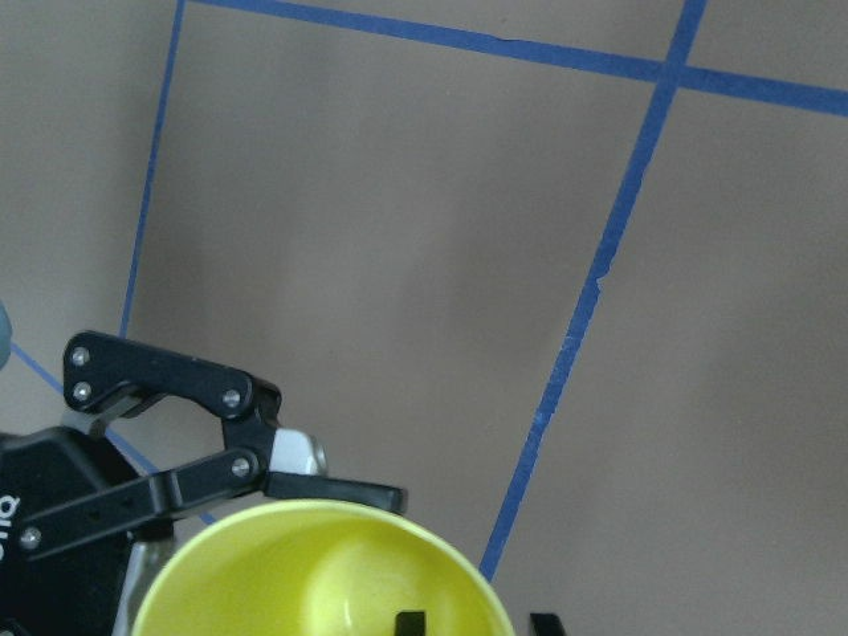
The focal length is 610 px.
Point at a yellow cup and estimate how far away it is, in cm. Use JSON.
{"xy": [284, 569], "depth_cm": 18.9}
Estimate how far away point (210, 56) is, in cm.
48.2
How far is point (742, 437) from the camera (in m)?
0.285
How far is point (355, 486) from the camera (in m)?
0.164
